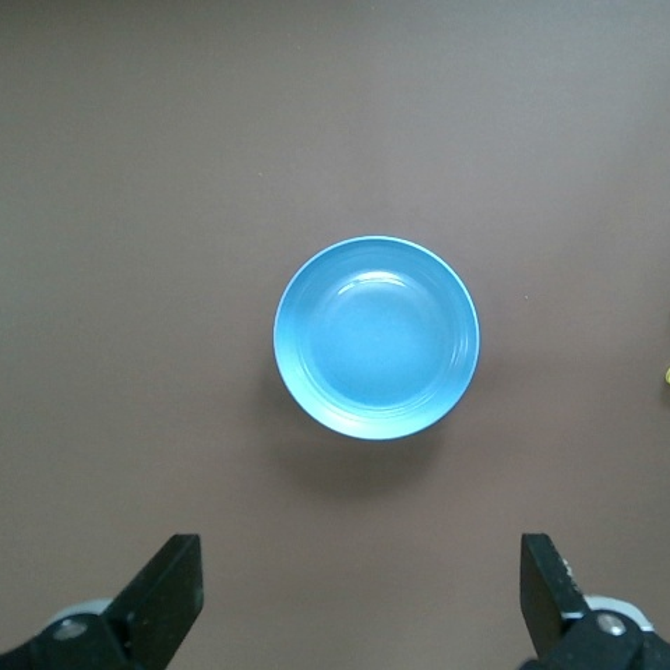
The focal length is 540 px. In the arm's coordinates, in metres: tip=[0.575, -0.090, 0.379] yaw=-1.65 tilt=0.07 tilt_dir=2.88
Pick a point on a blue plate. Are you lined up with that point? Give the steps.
Blue plate: pixel (374, 324)
Going straight down, the gripper lands at: (391, 343)
Error right in the picture ≈ -0.017 m
Error up in the picture ≈ 0.020 m
Picture right, in the arm's axes = (cos(yaw), sin(yaw)) = (cos(-1.65), sin(-1.65)) = (-0.079, -0.997)
Picture up, in the arm's axes = (-sin(yaw), cos(yaw)) = (0.997, -0.079)
Move = error right × picture right + error up × picture up = -0.017 × (-0.079, -0.997) + 0.020 × (0.997, -0.079) = (0.021, 0.015) m
Target = tip + move = (0.575, -0.090) + (0.021, 0.015) = (0.596, -0.075) m
Length of the move = √(0.021² + 0.015²) = 0.026 m
Lined up (within 0.02 m)? 0.026 ≥ 0.02, so no
